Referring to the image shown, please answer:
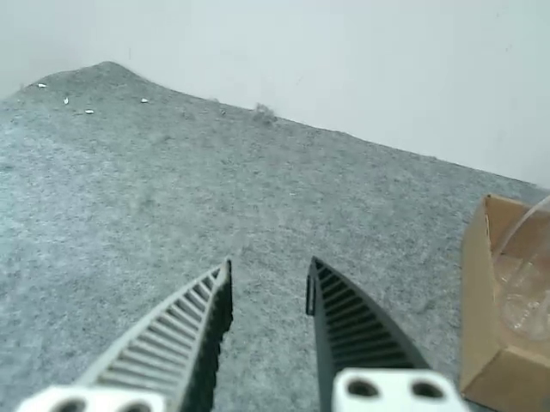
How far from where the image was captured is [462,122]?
43.0cm

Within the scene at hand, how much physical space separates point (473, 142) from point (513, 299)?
0.696 feet

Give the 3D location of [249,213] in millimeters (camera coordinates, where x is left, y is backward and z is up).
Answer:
(21, -334, -4)

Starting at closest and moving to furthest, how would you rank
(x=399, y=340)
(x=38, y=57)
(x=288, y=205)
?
(x=399, y=340) < (x=288, y=205) < (x=38, y=57)

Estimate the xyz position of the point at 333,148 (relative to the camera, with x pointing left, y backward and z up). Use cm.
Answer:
(-6.6, -43.1, 6.7)

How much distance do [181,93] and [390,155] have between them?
0.269 metres

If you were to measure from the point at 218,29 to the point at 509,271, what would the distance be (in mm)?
402

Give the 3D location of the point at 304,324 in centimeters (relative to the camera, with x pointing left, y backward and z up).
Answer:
(-2.1, -25.7, -7.6)

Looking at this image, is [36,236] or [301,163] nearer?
[36,236]

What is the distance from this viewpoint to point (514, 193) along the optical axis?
406mm

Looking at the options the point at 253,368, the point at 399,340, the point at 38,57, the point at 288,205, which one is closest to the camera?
the point at 399,340

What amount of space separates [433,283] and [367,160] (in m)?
0.164

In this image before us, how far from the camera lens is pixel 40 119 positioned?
0.412m

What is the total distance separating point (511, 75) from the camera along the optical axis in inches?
15.19

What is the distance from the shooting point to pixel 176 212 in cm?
32.4

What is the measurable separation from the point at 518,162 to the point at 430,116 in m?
0.109

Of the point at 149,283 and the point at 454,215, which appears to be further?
the point at 454,215

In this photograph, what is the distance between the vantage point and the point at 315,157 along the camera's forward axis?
416 millimetres

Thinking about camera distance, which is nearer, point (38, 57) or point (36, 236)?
point (36, 236)

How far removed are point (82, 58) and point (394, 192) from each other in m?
0.476

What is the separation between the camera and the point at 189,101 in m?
0.479

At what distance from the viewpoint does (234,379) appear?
0.223 m

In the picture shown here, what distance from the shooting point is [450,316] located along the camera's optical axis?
0.280 meters
